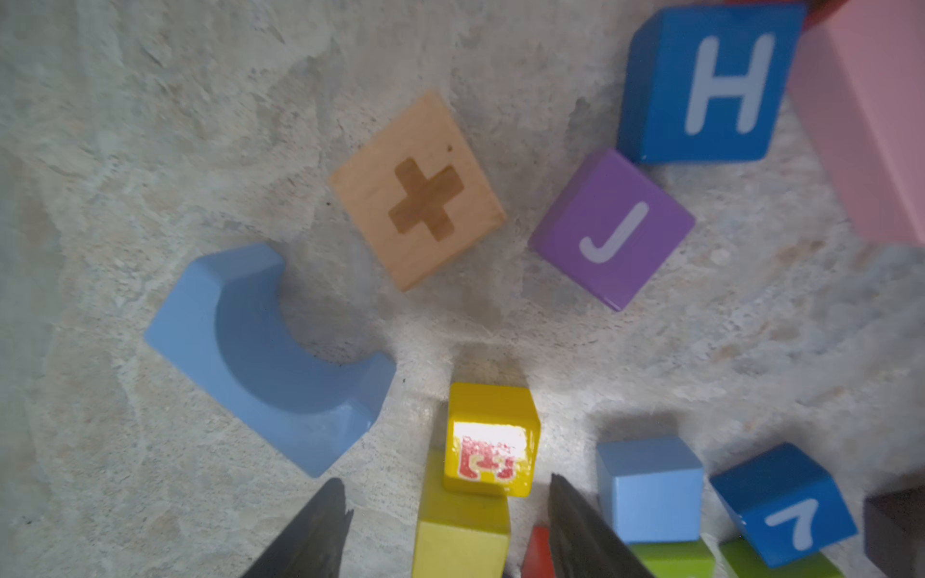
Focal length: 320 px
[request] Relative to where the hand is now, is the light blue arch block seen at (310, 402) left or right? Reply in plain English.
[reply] The side of the gripper that the light blue arch block seen at (310, 402) is on is the left.
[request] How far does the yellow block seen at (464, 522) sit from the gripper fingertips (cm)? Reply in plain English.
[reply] The Euclidean distance from the gripper fingertips to the yellow block seen at (464, 522) is 1.5 cm.
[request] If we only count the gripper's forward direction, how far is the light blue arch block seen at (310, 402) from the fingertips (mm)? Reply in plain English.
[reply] Ignoring sideways offset, the light blue arch block seen at (310, 402) is ahead of the fingertips along the approach axis by 9 mm.
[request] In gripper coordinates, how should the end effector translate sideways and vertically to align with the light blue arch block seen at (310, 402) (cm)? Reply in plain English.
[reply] The sideways and vertical offset from the gripper's axis to the light blue arch block seen at (310, 402) is 4.0 cm left and 2.2 cm up.
